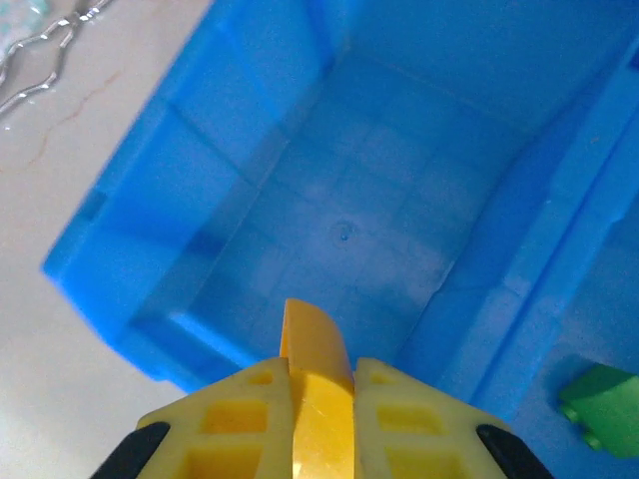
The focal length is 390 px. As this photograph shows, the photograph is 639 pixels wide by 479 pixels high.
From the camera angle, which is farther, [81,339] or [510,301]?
[81,339]

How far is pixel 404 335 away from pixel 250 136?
0.141 meters

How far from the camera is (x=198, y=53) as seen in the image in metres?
0.149

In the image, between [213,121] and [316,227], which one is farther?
[316,227]

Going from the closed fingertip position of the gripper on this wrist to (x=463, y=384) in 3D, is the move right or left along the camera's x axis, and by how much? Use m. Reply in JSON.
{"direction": "right", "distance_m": 0.043}

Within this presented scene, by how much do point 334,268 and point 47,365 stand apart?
0.670 ft

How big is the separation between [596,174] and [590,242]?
0.022 m

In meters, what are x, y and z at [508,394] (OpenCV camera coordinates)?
(0.057, 0.046, 0.116)

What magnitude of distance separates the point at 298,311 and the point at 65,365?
23.0 cm

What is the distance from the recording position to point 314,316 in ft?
0.358

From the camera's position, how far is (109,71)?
0.944 ft

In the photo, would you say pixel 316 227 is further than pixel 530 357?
Yes

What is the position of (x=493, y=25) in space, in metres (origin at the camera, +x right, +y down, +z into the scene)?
(0.081, -0.099, 0.179)

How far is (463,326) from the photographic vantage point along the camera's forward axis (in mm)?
130

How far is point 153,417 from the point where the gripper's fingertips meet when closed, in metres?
0.041

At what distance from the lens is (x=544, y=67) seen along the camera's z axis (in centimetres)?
18.1

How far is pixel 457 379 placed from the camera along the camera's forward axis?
0.120 m

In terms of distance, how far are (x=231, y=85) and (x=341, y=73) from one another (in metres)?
0.103

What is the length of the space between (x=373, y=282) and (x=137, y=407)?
0.169 meters

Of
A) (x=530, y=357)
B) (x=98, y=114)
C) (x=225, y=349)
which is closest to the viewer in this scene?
(x=530, y=357)

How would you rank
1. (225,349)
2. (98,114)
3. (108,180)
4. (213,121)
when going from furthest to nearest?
(98,114) → (225,349) → (213,121) → (108,180)

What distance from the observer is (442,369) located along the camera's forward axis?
12.5 centimetres

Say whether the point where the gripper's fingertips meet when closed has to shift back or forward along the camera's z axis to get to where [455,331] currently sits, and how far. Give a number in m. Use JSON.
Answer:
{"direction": "forward", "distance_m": 0.043}

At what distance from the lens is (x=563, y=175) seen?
0.123m

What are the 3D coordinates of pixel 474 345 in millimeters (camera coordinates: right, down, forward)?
(49, 33, 121)

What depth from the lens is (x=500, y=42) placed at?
0.185 metres

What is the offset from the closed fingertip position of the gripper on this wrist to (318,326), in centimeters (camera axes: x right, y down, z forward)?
(-0.1, -1.0, 1.0)
